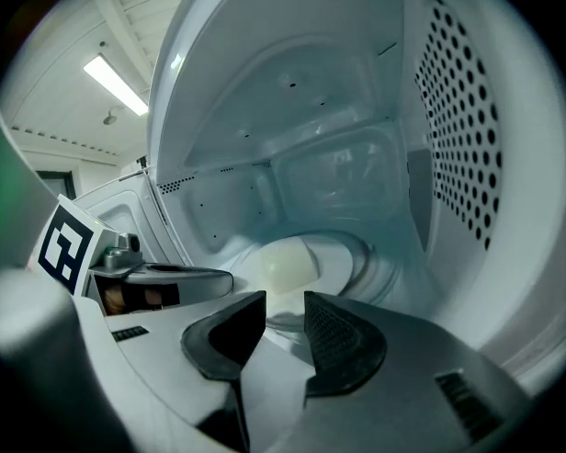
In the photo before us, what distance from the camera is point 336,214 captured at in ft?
0.974

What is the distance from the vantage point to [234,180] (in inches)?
10.93

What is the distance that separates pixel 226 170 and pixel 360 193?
271 mm

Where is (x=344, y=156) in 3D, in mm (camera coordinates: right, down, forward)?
(118, -135, 239)

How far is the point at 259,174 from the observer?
326 mm

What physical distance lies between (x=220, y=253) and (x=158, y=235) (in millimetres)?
113

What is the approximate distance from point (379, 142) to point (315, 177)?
147 millimetres

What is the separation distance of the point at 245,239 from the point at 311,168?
0.215 meters

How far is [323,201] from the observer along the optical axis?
0.307m

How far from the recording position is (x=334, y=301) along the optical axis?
3.39 inches

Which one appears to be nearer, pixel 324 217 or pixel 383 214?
pixel 383 214

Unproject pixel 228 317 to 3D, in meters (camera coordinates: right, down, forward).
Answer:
(-0.029, 0.048, 0.064)

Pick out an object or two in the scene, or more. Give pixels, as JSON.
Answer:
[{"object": "pale round dish", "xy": [280, 264]}]

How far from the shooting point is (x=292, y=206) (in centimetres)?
36.8

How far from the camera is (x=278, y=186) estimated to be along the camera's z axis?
365 mm

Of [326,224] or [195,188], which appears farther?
[326,224]

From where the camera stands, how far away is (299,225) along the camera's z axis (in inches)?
14.02

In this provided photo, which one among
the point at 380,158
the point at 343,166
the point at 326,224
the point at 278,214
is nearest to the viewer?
the point at 380,158
